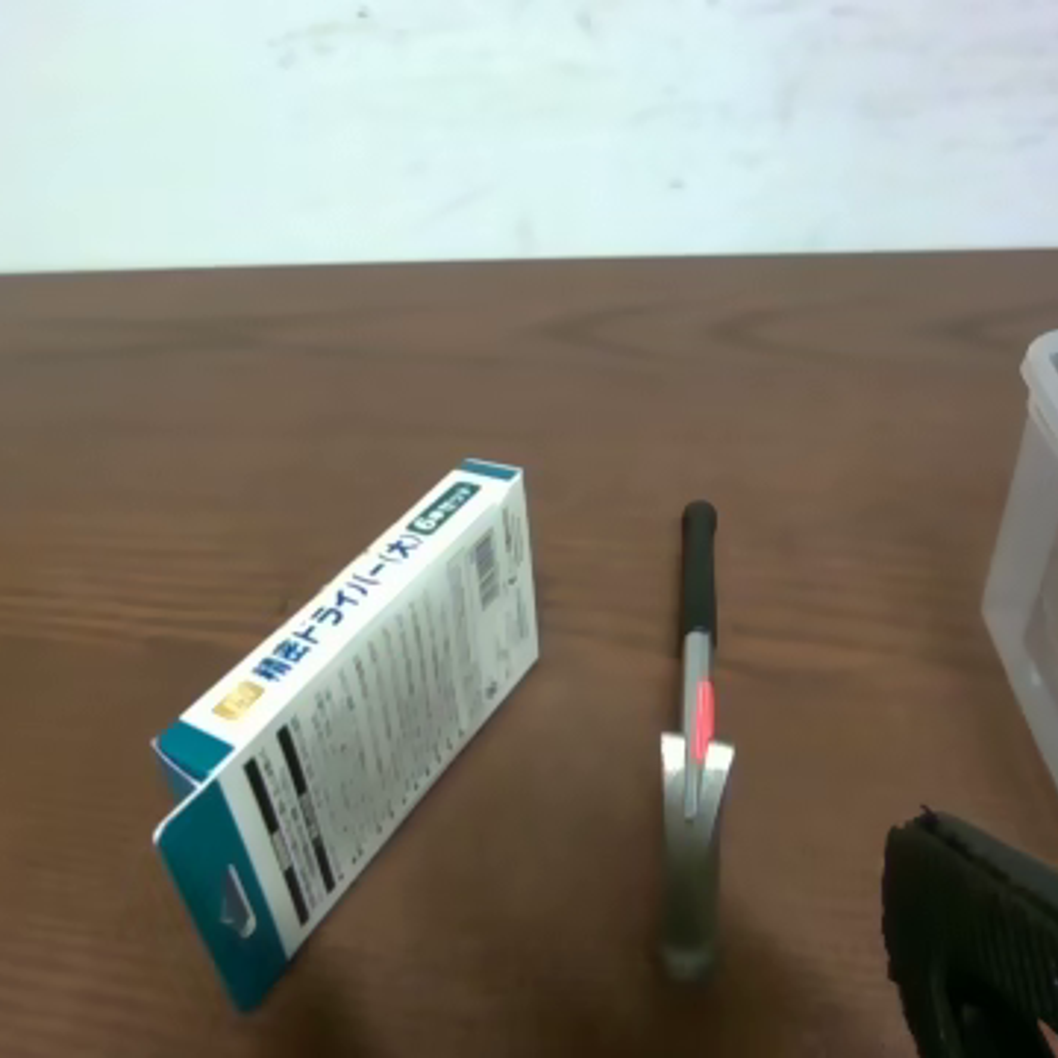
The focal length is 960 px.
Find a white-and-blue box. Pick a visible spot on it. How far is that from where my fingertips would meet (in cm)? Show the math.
Where the fingertips would meet: pixel (400, 868), depth ≈ 9.5 cm
White-and-blue box: pixel (357, 715), depth ≈ 24.4 cm
Ahead = object depth − fingertip depth = 24.4 − 9.5 = 14.9 cm
Right of the fingertips ≈ -1.3 cm
Down from the fingertips ≈ 1.4 cm
Distance = √(ahead² + right² + down²) = √(14.9² + (-1.3)² + 1.4²) = 15.0 cm
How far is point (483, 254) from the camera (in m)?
0.608
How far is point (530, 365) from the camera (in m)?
0.496
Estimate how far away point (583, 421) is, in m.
0.448
